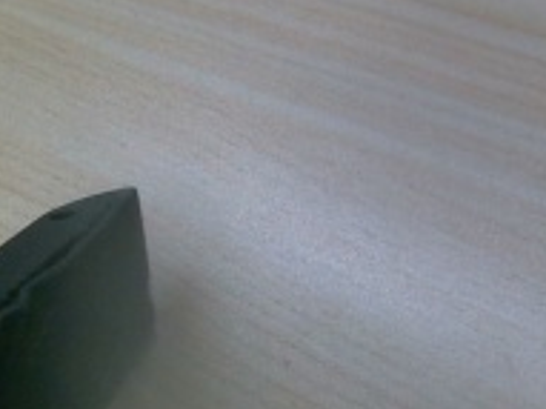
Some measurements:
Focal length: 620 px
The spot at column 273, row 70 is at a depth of 121 mm.
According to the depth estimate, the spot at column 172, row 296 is 110 mm from the camera.
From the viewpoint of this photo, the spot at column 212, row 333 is 106 mm away.
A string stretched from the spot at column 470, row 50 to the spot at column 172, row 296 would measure 70 mm.
